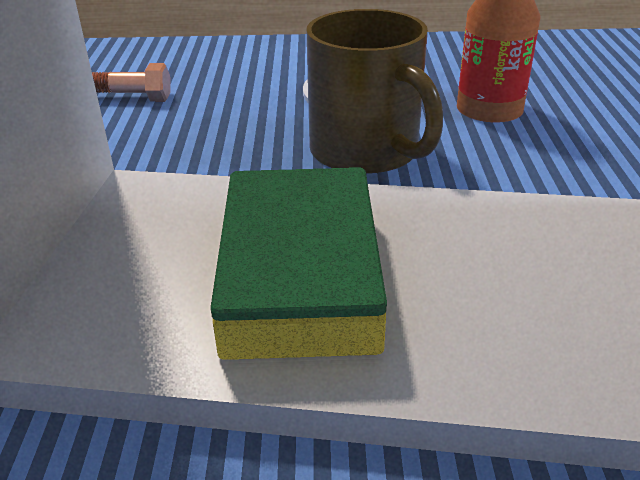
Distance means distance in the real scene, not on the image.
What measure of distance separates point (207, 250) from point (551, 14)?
2.528 feet

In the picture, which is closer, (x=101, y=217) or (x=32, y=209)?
(x=32, y=209)

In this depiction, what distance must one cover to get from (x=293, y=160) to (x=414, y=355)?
199 mm

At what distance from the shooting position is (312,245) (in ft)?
0.944

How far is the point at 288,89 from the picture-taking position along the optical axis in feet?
1.727

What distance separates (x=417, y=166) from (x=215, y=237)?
15.2 centimetres

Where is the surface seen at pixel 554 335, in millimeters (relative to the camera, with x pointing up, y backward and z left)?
(-40, -282, -99)

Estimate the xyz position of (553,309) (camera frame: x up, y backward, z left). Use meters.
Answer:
(-0.031, -0.295, -0.103)

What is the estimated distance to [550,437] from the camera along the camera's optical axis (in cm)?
24.4

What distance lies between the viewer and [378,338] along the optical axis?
0.875 feet

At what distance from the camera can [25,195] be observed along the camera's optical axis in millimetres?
306

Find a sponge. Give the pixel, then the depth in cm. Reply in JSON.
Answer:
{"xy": [298, 267], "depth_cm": 27.6}

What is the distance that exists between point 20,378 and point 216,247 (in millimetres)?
109

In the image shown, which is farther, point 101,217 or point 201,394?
point 101,217

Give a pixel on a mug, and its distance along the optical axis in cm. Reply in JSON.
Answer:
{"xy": [370, 90], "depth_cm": 38.9}

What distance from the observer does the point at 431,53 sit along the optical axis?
582 millimetres

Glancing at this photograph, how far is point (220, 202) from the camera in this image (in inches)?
14.47

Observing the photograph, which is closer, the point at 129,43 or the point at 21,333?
the point at 21,333

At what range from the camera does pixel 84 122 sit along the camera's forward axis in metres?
0.358
